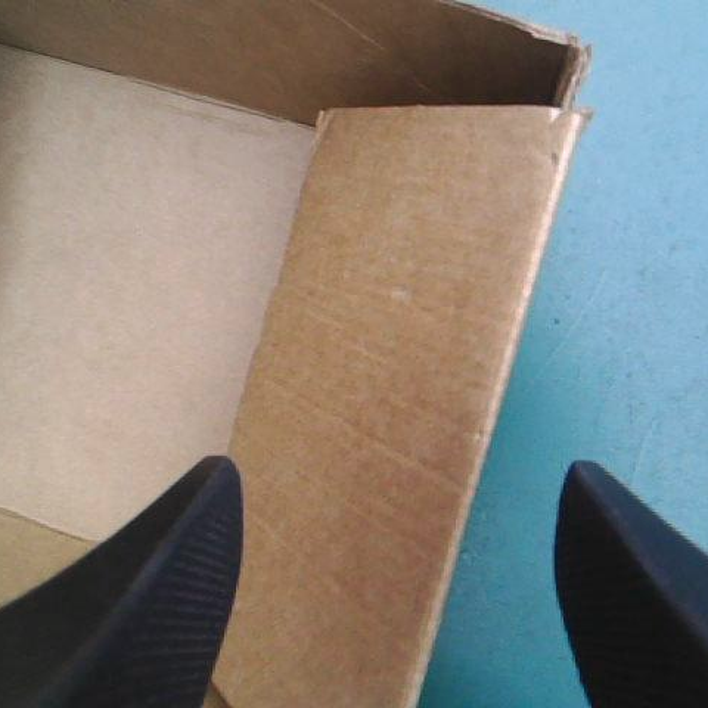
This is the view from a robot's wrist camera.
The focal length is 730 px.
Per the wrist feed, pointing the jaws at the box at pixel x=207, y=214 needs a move up.
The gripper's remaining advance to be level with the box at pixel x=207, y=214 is 0.17 metres.
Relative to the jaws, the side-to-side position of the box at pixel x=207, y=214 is 0.07 metres to the left.
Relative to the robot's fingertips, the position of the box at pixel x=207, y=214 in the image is higher.
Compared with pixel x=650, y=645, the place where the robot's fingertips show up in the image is higher.
